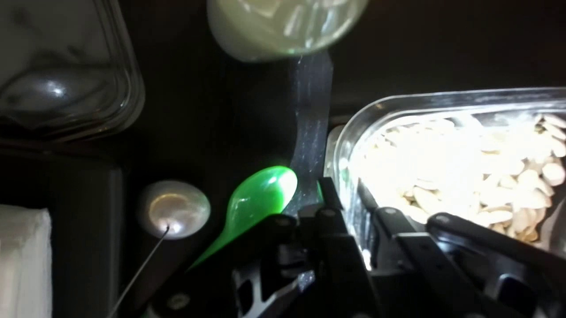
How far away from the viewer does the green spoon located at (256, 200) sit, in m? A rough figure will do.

0.19 metres

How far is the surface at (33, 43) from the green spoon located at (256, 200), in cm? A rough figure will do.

14 centimetres

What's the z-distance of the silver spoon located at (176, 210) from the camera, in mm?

175 millimetres

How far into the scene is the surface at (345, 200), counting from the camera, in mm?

171 millimetres

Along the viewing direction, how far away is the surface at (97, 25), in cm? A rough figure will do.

16 centimetres

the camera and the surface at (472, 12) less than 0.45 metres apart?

yes

